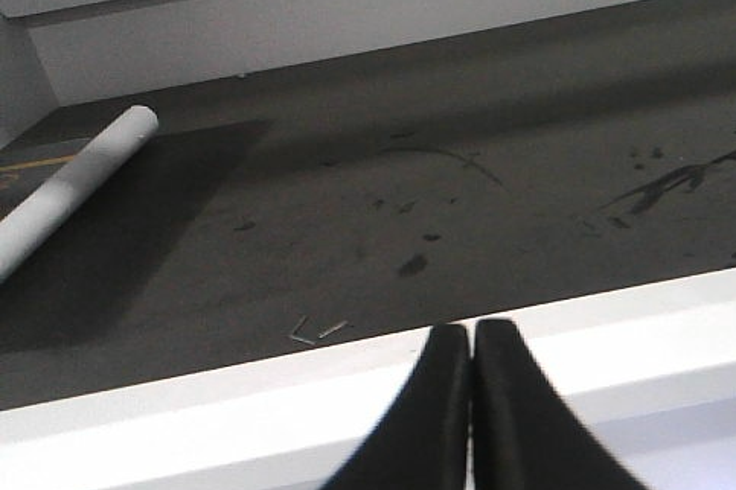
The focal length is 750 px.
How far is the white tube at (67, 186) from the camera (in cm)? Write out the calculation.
Real span ~ 3.1 cm
Edge pixels: (55, 174), (81, 201)
Span in the image = sqrt((81 - 55)**2 + (201 - 174)**2) = 37 px
Depth = focal length * real span / span in the image = 750 * 3.1 / 37 = 62.8 cm
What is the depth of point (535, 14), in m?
1.067
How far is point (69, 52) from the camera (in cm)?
103.2
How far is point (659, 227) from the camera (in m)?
0.470
